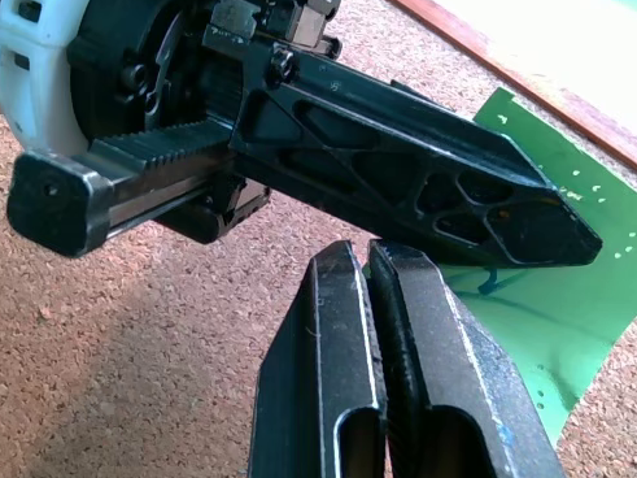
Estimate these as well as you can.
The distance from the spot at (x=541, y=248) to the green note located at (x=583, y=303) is 0.6 in.
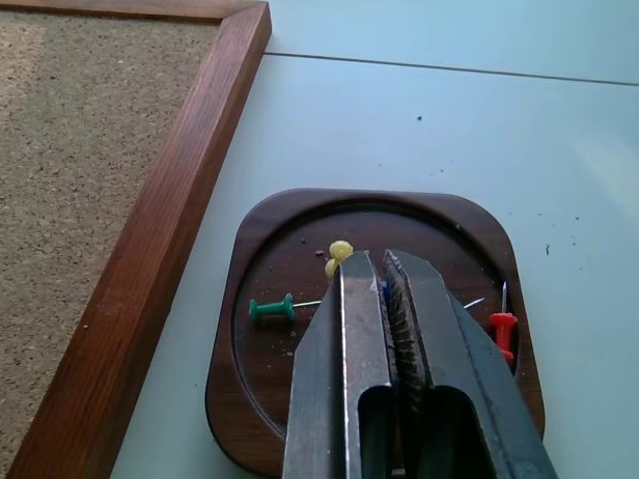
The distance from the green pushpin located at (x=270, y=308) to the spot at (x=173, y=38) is 7.1 in.
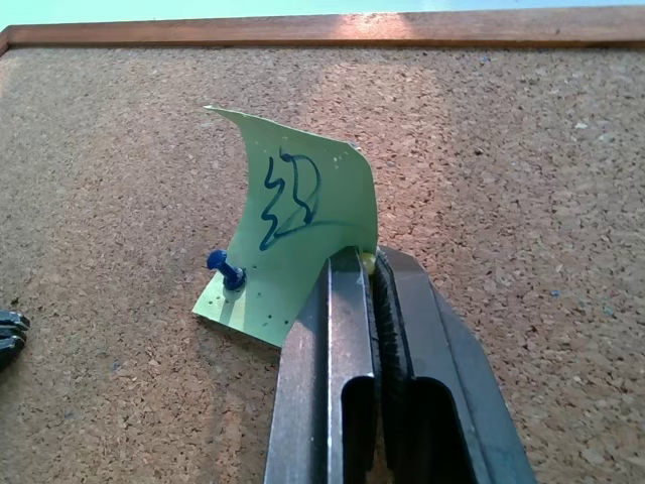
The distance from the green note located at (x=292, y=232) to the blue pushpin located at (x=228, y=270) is 0.9 in.
